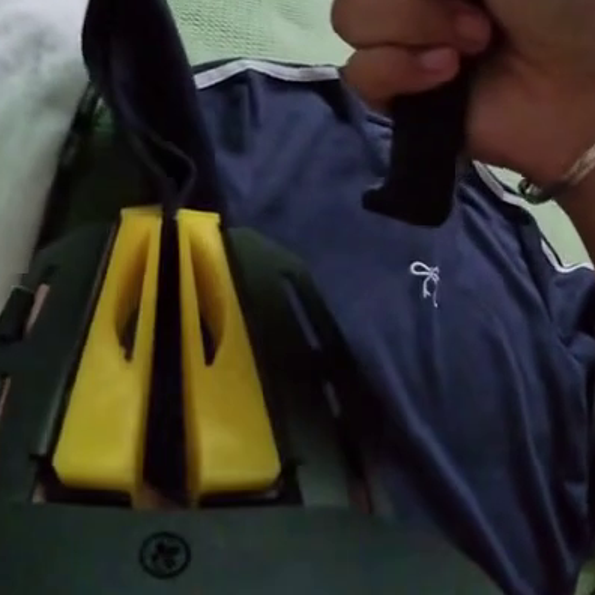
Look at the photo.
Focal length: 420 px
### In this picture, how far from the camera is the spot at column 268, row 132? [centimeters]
About 31.1 centimeters from the camera.

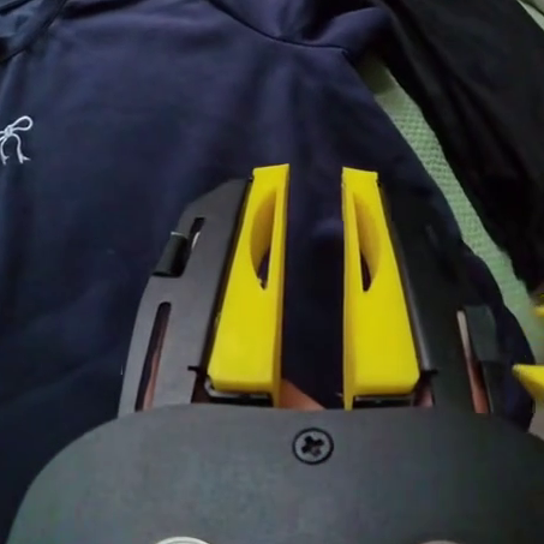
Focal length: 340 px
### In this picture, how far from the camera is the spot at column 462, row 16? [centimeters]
About 23.9 centimeters from the camera.

